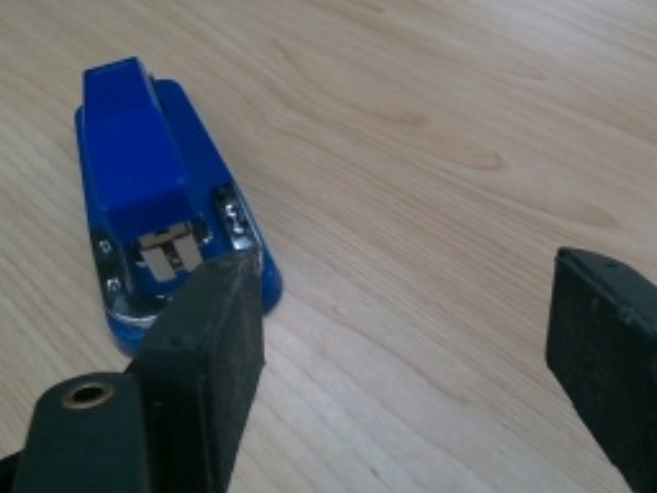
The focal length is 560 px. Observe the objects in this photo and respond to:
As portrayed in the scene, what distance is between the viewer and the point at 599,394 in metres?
0.08

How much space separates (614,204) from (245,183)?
146 millimetres

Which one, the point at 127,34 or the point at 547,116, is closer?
the point at 547,116

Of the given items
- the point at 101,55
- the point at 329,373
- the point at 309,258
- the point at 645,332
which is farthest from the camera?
the point at 101,55

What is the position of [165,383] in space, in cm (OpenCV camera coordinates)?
(-2.0, 1.7, 7.1)

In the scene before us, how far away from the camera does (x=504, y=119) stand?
24.4cm

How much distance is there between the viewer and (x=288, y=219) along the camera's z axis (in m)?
0.22

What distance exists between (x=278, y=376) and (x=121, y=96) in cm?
10.3

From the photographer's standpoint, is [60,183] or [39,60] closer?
[60,183]

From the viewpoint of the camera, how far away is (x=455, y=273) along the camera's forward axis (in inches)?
7.68

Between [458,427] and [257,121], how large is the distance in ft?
0.53

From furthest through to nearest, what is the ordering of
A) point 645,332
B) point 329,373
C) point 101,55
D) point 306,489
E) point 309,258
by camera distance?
1. point 101,55
2. point 309,258
3. point 329,373
4. point 306,489
5. point 645,332

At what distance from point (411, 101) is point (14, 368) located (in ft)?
0.62

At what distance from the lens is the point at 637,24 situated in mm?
283

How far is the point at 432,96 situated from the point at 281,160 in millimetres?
78

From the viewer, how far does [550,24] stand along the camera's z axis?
287 millimetres

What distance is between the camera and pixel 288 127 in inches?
9.89

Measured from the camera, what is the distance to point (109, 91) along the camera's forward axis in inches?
7.52

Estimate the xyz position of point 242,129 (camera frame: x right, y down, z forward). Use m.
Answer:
(-0.038, -0.052, 0.253)

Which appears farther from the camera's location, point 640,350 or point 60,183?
point 60,183

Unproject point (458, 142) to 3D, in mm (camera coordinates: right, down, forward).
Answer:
(56, -44, 237)

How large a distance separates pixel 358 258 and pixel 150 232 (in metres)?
0.08

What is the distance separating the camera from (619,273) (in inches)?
3.42
